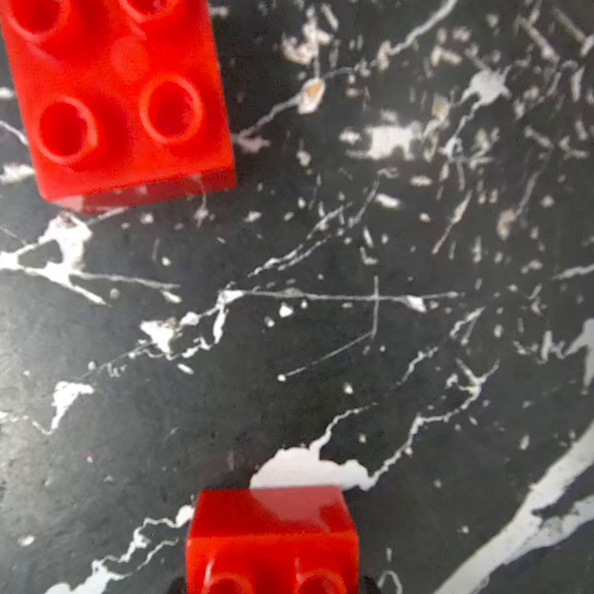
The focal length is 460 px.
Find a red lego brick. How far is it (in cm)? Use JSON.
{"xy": [104, 22], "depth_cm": 7.0}
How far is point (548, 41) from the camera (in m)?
0.09
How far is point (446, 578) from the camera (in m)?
0.11
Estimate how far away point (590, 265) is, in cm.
10.0
